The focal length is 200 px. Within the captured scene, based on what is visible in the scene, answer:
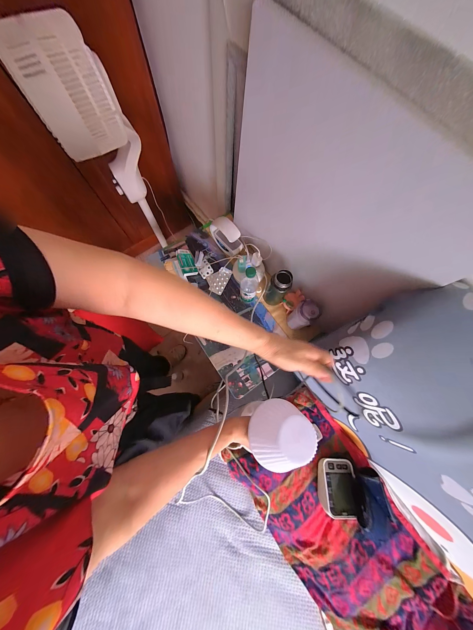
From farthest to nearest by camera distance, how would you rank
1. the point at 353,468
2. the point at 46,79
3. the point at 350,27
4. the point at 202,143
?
the point at 202,143, the point at 353,468, the point at 46,79, the point at 350,27

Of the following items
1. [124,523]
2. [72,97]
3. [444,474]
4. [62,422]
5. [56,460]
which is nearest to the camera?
[62,422]

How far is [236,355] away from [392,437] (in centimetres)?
49.6

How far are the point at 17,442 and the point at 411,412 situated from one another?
0.60m

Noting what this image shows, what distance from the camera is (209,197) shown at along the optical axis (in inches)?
52.56

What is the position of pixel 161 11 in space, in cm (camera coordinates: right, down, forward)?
(-22.7, -91.3, 59.6)

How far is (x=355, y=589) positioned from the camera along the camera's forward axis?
585 millimetres

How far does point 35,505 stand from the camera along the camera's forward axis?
14.5 cm

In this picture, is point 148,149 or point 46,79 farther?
point 148,149

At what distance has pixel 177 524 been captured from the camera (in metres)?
0.71

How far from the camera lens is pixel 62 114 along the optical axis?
19.19 inches

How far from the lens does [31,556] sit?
0.14m

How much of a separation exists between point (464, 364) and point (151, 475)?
0.57 m

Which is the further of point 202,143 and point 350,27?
point 202,143

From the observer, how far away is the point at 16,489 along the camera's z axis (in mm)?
115

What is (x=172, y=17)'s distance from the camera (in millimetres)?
608

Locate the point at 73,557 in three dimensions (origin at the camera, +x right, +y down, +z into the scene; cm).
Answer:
(-11.9, 17.7, 14.5)

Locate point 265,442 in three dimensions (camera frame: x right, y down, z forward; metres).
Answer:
(0.056, 0.244, 0.378)

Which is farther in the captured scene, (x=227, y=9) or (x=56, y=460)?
(x=227, y=9)

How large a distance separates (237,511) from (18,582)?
82.2 cm

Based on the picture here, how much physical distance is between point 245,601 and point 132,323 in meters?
1.14

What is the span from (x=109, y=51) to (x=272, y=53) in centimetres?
67.1

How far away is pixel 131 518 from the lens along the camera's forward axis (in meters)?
0.27
